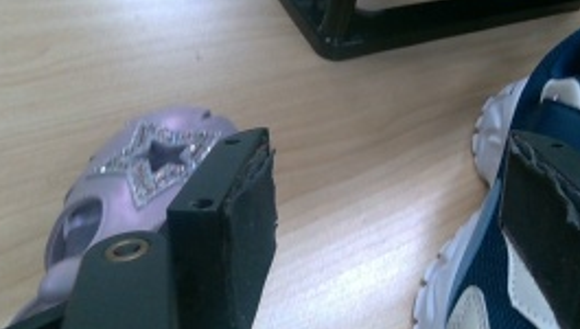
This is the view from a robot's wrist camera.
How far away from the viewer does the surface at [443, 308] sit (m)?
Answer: About 0.19 metres.
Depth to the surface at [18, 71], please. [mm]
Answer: Looks like 266 millimetres.
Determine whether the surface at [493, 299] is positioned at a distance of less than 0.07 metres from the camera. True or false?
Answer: False.
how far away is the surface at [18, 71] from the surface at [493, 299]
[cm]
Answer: My estimate is 25 centimetres.
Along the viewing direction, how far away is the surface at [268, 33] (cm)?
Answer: The surface at [268, 33] sits about 31 centimetres away.
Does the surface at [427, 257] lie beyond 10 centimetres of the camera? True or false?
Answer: True.
